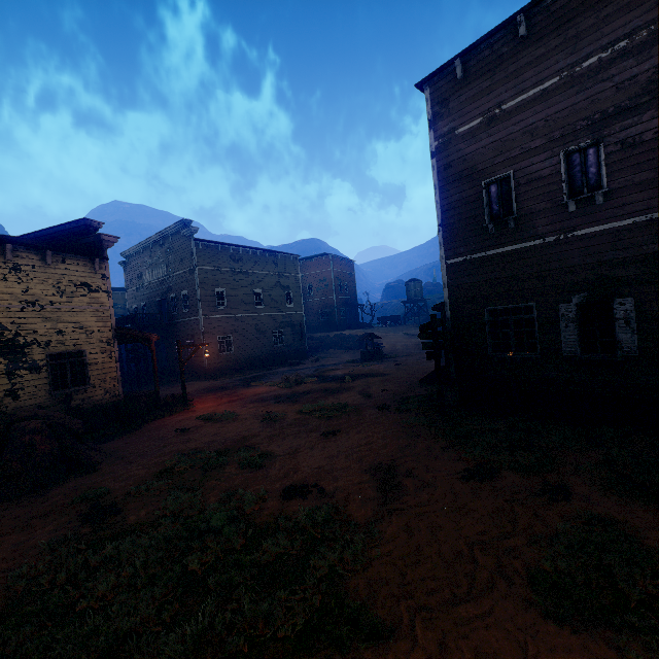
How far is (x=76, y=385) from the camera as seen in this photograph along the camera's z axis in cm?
1382

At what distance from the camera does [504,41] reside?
932 cm

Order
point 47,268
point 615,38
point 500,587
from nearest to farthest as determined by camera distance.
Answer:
1. point 500,587
2. point 615,38
3. point 47,268

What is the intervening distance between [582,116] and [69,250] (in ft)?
56.0

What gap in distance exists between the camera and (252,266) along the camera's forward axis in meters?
30.7

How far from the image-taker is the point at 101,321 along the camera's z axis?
1383 centimetres

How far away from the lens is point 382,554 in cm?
465

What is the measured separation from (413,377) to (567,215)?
1111 centimetres

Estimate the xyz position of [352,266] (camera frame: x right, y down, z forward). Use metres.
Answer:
(3.78, -10.34, 53.81)

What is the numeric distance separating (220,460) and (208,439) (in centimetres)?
256

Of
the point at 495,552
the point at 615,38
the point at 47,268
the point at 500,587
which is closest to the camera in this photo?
the point at 500,587

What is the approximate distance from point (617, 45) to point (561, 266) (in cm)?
501

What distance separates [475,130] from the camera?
10.1 meters

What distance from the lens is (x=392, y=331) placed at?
144ft

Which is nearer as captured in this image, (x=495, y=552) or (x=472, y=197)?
(x=495, y=552)

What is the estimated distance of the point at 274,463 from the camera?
838cm

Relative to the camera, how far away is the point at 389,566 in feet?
14.4

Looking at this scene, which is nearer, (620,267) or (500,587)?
(500,587)

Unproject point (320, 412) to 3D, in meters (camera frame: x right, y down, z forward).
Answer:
(-0.34, 3.24, 12.90)

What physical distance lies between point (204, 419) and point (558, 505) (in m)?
12.1

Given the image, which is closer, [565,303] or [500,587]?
[500,587]

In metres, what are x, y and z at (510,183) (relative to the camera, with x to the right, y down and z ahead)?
(5.29, -4.27, 9.65)

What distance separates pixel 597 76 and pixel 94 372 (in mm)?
18599
